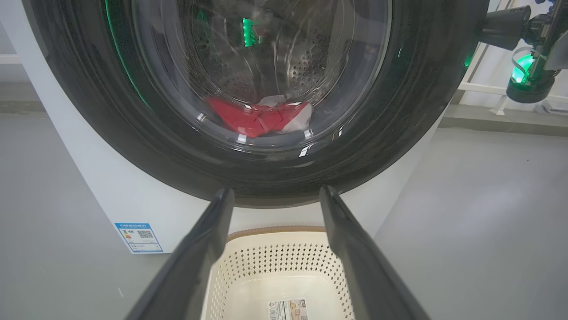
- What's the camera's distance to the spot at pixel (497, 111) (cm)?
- 142.0 cm
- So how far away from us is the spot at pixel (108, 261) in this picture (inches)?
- 20.0 in
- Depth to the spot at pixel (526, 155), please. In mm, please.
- 1136 mm
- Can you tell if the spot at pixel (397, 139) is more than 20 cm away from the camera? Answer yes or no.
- yes
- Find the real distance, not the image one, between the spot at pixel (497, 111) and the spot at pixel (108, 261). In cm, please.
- 220.1 cm
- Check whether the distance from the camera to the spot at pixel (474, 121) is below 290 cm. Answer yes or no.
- yes
